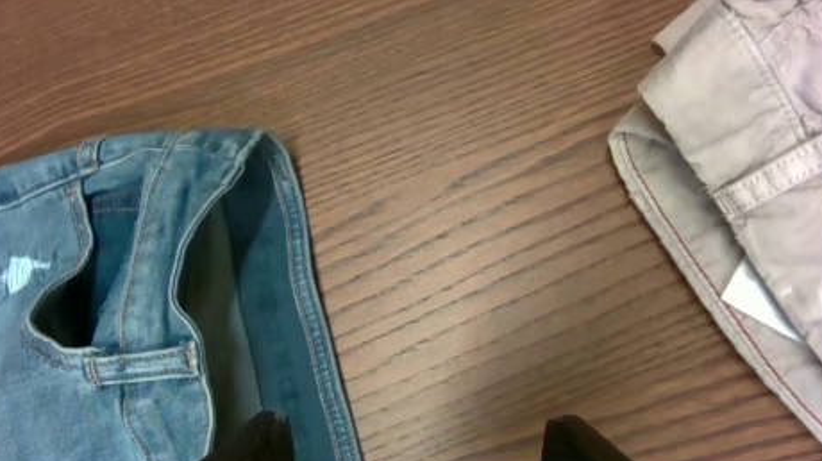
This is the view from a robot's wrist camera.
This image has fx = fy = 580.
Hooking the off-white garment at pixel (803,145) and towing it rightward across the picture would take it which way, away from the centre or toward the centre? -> Away from the centre
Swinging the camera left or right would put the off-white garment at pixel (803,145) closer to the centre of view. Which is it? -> Right
